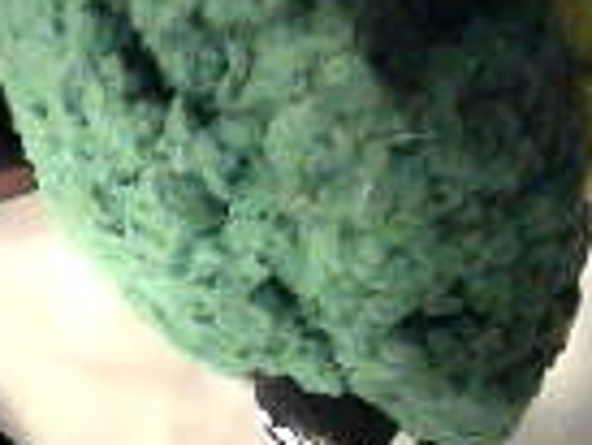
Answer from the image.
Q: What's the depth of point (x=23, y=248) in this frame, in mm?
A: 149 mm
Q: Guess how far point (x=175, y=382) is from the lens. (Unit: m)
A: 0.135 m
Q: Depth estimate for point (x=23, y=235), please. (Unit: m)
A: 0.147 m
